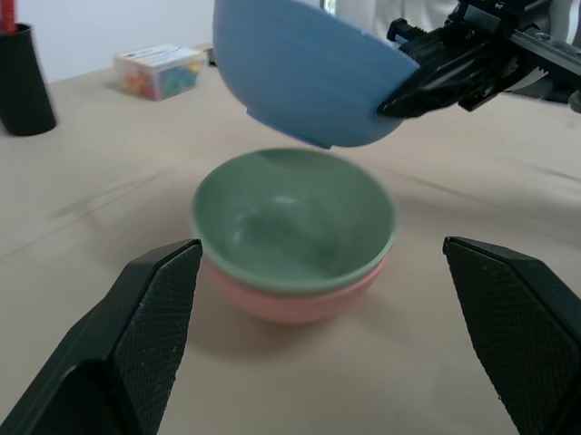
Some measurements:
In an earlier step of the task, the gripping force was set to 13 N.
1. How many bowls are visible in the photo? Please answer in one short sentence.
There are three bowls visible.
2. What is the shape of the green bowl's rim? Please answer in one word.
Round
3. The green bowl near <293, 218> or point <243, 294>, farther from camera?
green bowl near <293, 218>
4. is point <418, 109> closer than 50 centimetres to the camera
Write 1 for yes and 0 for no.
1
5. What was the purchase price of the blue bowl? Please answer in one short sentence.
The price of the blue bowl cannot be determined from the photo.
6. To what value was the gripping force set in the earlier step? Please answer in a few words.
It was 13 N.
7. Say which is nearer to the lens: the pink bowl near <291, 302> or point <73, 210>.
pink bowl near <291, 302>
